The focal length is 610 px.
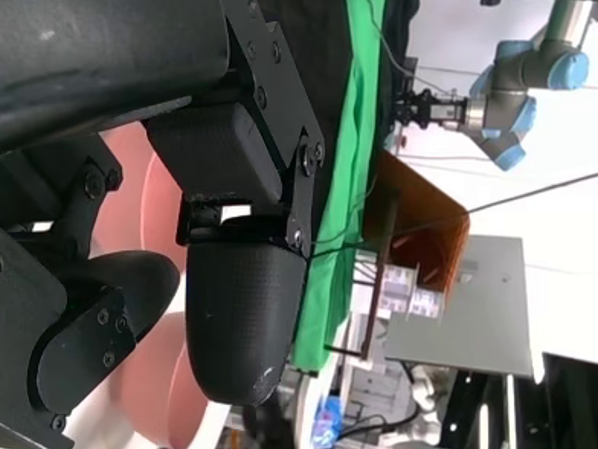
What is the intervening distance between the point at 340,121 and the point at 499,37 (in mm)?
1246

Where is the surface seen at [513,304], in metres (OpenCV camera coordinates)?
(0.572, 0.216, 1.682)

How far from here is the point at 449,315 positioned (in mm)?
1674

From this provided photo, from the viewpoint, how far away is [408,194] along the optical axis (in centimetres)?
133.4

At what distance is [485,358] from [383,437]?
1.417 metres

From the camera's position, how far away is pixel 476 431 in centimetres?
467.1

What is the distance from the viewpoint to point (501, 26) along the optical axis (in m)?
1.975

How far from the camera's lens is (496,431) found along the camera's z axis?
466.3cm

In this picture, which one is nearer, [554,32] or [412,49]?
[554,32]

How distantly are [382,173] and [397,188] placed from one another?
62mm

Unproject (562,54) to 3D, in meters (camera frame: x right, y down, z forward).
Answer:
(0.514, -0.335, 1.243)

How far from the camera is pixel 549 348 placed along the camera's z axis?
2.700m

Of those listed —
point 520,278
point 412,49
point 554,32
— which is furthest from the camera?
point 412,49

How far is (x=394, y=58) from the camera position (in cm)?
129.7

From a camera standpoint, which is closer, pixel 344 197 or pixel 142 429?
pixel 142 429

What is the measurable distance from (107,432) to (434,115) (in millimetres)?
1135

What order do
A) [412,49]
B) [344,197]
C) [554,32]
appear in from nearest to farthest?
[344,197]
[554,32]
[412,49]

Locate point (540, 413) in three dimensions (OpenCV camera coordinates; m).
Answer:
(1.847, 1.452, 4.799)

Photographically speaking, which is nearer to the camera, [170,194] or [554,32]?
[170,194]

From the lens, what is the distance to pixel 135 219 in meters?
0.363

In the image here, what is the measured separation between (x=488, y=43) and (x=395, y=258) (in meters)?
1.050

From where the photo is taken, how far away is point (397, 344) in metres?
1.609

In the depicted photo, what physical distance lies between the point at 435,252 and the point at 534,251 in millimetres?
1348
